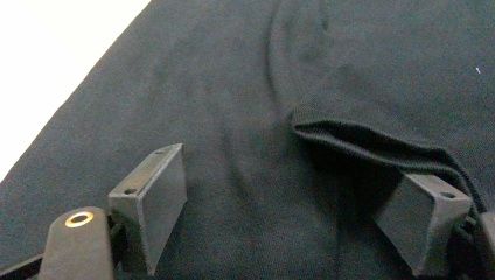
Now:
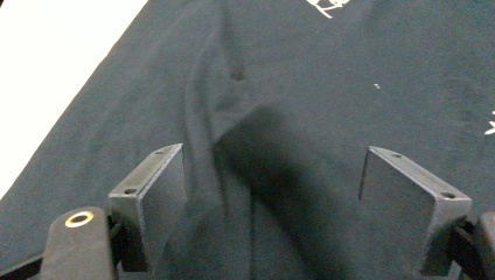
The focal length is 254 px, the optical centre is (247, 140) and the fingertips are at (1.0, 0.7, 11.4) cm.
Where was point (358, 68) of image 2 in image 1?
[458, 44]
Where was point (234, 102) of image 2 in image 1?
[319, 55]
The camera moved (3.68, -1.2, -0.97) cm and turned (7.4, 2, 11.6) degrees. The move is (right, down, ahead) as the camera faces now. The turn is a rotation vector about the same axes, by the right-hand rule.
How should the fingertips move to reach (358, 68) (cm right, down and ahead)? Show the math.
Match in image 1: (458, 44)
Lens distortion: small
Corrected for the turn = (458, 44) rotated by (-7.4, -2, -11.6) degrees = (416, 46)
Shift in x = 416 - 358 = 58 px
Pixels from centre = 416 - 247 = 169 px
Depth = (focal length · move right - pixels from centre · move ahead) / shift = (254 · 3.68 - 169 · (-0.97)) / 58 = (934.72 - (-163.93)) / 58 = 1098.65 / 58 = 18.9 cm
Right of the camera = (x - centre x) · depth / focal length = (358 - 247) · 18.9 / 254 = 8.3 cm
Down from the camera = (y - centre y) · depth / focal length = (68 - 140) · 18.9 / 254 = -5.4 cm
Offset = (right, down, depth) - fingertips = (8.3, -5.4, 18.9) - (1.0, 0.7, 11.4) = (7.3, -6.1, 7.5) cm
Between the fingers? no
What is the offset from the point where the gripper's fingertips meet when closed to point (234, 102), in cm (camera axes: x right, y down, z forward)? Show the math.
Match in image 1: (319, 55)
Lens distortion: small
Corrected for the turn = (319, 55) rotated by (-7.4, -2, -11.6) degrees = (293, 79)
Shift in x = 293 - 234 = 59 px
Pixels from centre = 293 - 247 = 46 px
Depth = (focal length · move right - pixels from centre · move ahead) / shift = (254 · 3.68 - 46 · (-0.97)) / 59 = (934.72 - (-44.62)) / 59 = 979.34 / 59 = 16.6 cm
Right of the camera = (x - centre x) · depth / focal length = (234 - 247) · 16.6 / 254 = -0.8 cm
Down from the camera = (y - centre y) · depth / focal length = (102 - 140) · 16.6 / 254 = -2.5 cm
Offset = (right, down, depth) - fingertips = (-0.8, -2.5, 16.6) - (1.0, 0.7, 11.4) = (-1.8, -3.2, 5.2) cm
Between the fingers? no
